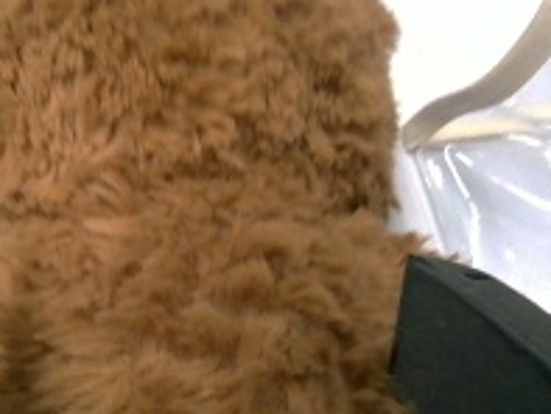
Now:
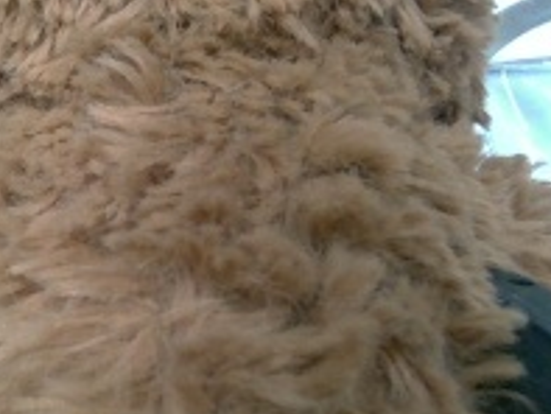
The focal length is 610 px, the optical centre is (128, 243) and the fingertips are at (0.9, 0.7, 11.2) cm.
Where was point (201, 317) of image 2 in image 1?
[159, 365]
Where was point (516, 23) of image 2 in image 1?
[438, 117]
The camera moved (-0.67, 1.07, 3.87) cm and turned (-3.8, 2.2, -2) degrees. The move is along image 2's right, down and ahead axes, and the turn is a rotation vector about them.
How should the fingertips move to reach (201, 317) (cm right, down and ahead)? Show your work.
Same point in image 1: (159, 365)
Lens distortion: small
With the camera's turn undone = (159, 365) rotated by (3.8, -2.2, 2) degrees = (132, 324)
Parallax in x = 132 - 201 = -69 px
Pixels from centre = 132 - 128 = 4 px
Depth = (focal length × move right - pixels from centre × move ahead) / parallax = (610 × (-0.67) - 4 × 3.87) / (-69) = (-408.7 - 15.48) / (-69) = -424.18 / (-69) = 6.1 cm
Right of the camera = (x - centre x) × depth / focal length = (201 - 128) × 6.1 / 610 = 0.7 cm
Down from the camera = (y - centre y) × depth / focal length = (317 - 243) × 6.1 / 610 = 0.7 cm
From the fingertips = (right, down, depth) - fingertips = (0.7, 0.7, 6.1) - (0.9, 0.7, 11.2) = (-0.2, 0.0, -5.1) cm
Would closing now pinch that exact spot? maybe
